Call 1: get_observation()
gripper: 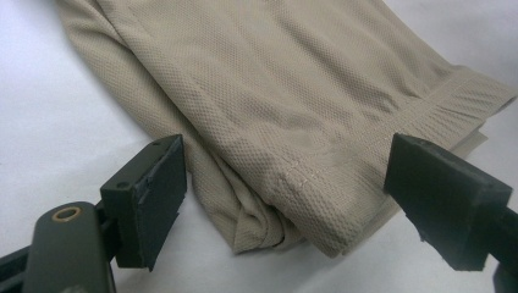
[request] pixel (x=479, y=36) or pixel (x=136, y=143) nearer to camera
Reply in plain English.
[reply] Measured from the camera, the closer of pixel (x=479, y=36) and pixel (x=136, y=143) is pixel (x=136, y=143).
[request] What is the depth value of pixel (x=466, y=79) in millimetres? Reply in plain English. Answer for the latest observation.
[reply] The camera's distance to pixel (x=466, y=79) comes out to 143 mm.
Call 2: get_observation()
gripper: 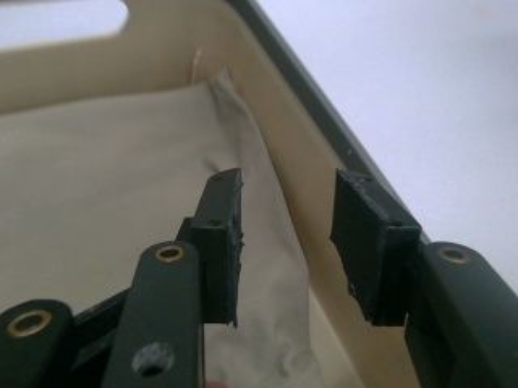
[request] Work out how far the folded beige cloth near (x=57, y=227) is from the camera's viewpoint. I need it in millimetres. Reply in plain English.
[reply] As far as I can tell, the folded beige cloth near (x=57, y=227) is 166 mm from the camera.
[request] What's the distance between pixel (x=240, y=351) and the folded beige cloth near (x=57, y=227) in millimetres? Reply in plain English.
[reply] The real-world distance between pixel (x=240, y=351) and the folded beige cloth near (x=57, y=227) is approximately 104 mm.
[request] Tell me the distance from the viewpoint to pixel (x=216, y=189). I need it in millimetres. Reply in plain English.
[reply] The distance between the lens and pixel (x=216, y=189) is 94 mm.
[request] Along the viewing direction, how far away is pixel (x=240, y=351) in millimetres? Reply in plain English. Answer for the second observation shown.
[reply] Pixel (x=240, y=351) sits 152 mm from the camera.
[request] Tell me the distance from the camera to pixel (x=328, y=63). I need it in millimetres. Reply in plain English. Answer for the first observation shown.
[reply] The distance between the lens and pixel (x=328, y=63) is 133 mm.
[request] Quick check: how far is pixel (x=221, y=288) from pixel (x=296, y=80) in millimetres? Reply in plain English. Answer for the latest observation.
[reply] The 3D distance between pixel (x=221, y=288) and pixel (x=296, y=80) comes to 111 mm.
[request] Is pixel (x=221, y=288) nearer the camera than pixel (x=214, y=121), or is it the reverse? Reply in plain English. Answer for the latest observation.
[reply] Depth-wise, of pixel (x=221, y=288) and pixel (x=214, y=121), the nearer is pixel (x=221, y=288).
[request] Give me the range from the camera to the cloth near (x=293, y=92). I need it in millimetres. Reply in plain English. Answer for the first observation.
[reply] The distance from the camera to the cloth near (x=293, y=92) is 112 mm.
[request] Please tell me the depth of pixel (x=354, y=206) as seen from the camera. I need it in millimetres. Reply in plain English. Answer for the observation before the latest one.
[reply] Looking through the camera, pixel (x=354, y=206) is about 81 mm away.
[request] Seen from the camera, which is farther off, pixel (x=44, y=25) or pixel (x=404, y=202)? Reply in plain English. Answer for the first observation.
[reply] In terms of distance to the camera, between pixel (x=44, y=25) and pixel (x=404, y=202) the larger belongs to pixel (x=44, y=25).
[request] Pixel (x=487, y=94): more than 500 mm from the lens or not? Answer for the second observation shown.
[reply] No
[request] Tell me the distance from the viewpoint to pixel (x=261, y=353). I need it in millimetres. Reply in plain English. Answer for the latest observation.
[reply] The camera's distance to pixel (x=261, y=353) comes out to 153 mm.
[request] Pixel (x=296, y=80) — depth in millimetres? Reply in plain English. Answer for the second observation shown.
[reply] Along the camera's viewing axis, pixel (x=296, y=80) is 158 mm out.
